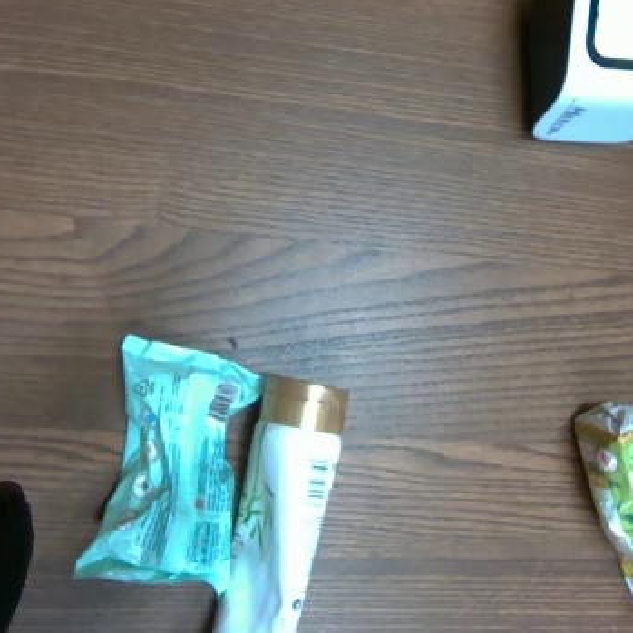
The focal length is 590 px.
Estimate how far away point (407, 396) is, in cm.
37.2
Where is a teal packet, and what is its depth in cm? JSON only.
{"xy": [160, 543], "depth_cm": 30.4}
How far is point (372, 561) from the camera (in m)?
0.357
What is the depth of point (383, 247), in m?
0.379
